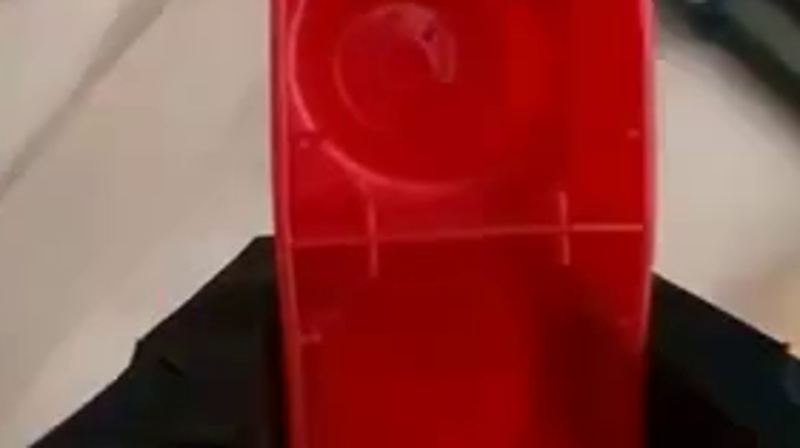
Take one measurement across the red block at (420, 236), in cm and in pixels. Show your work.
Physical size ≈ 3.1 cm
Edges: (276, 238), (650, 235)
Size in pixels = √((650 − 276)² + (238 − 235)²) = 374 px
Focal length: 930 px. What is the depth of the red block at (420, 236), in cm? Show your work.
Distance from the camera = focal length × physical size / size in pixels = 930 × 3.1 / 374 = 7.7 cm
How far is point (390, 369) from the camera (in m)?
0.077
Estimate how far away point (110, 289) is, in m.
0.318
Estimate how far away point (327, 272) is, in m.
0.076
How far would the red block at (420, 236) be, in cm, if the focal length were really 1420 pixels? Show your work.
Distance from the camera = focal length × physical size / size in pixels = 1420 × 3.1 / 374 = 11.8 cm
